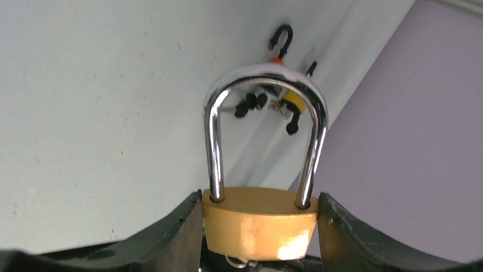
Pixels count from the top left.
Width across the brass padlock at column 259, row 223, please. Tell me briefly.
4.8 cm wide.
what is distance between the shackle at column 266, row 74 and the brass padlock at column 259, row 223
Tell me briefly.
Somewhere around 6.4 cm.
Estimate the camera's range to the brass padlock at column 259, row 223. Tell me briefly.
Roughly 13.1 cm.
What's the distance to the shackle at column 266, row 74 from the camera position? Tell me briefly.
It's 10.7 cm away.
